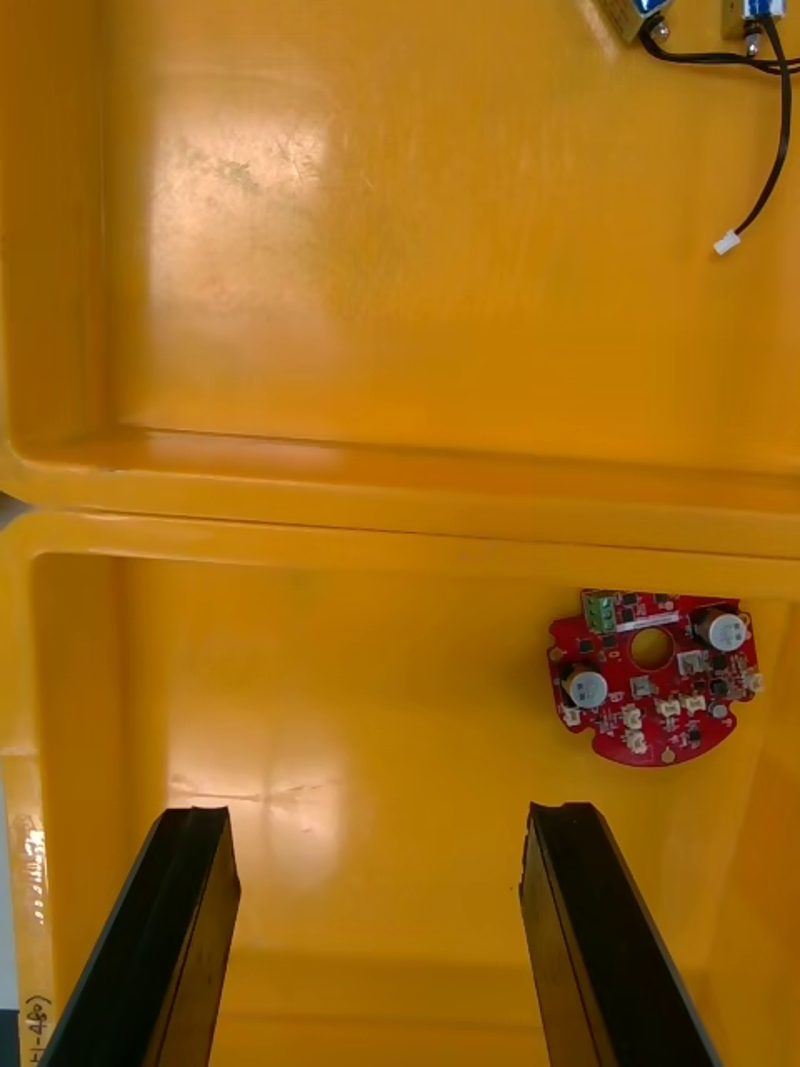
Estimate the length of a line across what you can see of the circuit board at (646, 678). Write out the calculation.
Real size ≈ 9.2 cm
Edge pixels: (552, 678), (762, 678)
Apparent size = 762 - 552 = 210 px
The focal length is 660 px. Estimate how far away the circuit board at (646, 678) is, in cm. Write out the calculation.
Distance = focal length × real size / apparent size = 660 × 9.2 / 210 = 28.9 cm
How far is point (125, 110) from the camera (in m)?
0.24
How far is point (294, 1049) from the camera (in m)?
0.34
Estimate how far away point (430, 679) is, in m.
0.30
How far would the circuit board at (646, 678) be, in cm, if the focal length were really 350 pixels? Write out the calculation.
Distance = focal length × real size / apparent size = 350 × 9.2 / 210 = 15.3 cm
